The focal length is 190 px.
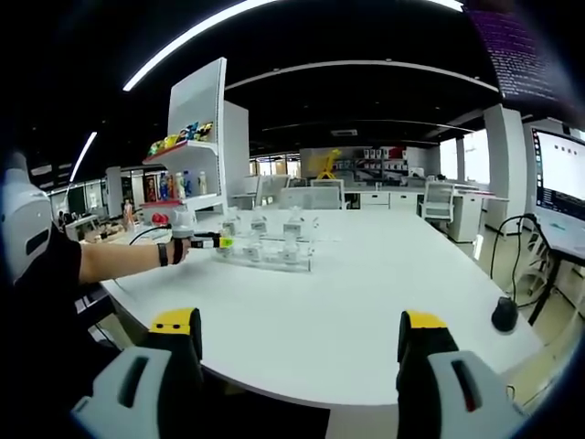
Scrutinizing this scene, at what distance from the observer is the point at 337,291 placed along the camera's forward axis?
1.312 feet

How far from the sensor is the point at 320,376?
0.640ft

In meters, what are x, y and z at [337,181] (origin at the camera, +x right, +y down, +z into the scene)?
(0.484, -0.503, 2.416)

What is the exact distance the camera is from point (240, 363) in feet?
0.71

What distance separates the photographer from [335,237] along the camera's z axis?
0.76 m

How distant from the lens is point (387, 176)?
18.033ft

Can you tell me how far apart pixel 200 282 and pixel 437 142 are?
694.2cm

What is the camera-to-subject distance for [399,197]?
232.0 cm

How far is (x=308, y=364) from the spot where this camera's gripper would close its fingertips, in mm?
173

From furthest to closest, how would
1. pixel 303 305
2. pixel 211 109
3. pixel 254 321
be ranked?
pixel 211 109 > pixel 303 305 > pixel 254 321

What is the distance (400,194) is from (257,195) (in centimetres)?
183.5

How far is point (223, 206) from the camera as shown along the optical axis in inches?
54.36

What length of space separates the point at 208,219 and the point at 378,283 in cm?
119.3

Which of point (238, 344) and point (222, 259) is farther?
point (222, 259)

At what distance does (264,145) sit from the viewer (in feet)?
18.63

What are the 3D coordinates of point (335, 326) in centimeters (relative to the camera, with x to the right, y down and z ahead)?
(6.2, 18.3, 29.5)

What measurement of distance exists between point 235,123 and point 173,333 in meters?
3.94

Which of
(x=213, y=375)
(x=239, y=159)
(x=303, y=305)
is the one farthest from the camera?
(x=239, y=159)

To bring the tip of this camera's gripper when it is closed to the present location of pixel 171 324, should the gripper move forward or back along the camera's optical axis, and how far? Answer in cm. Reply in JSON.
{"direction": "back", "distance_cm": 4.9}

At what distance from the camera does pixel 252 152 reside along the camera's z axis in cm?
575.3

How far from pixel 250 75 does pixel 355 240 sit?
3266 millimetres

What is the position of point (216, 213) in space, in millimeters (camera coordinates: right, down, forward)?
(-671, -56, 1439)

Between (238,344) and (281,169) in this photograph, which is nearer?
(238,344)

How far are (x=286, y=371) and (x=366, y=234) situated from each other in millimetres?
648

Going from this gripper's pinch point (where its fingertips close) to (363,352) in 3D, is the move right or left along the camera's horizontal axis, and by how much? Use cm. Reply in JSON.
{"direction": "right", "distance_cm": 8.3}

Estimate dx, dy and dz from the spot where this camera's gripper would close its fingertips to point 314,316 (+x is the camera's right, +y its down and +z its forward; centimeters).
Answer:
(1.6, 12.2, 19.6)

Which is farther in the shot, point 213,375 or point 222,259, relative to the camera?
point 222,259
